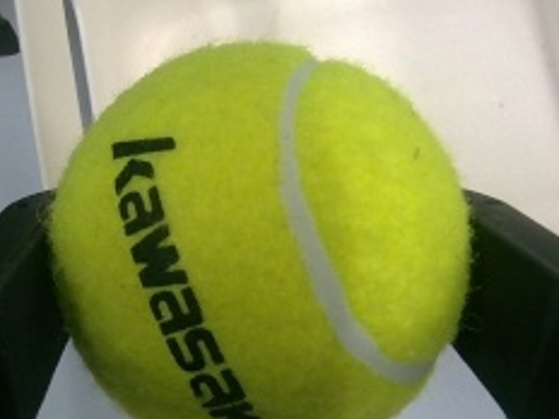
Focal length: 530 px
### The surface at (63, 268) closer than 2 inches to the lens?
no

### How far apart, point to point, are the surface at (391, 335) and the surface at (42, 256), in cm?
5.5 centimetres

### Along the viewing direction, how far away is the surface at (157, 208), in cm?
6.9 centimetres

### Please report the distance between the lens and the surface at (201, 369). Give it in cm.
7.1 centimetres

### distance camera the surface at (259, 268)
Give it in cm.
6.8 centimetres

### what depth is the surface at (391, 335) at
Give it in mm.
73 millimetres

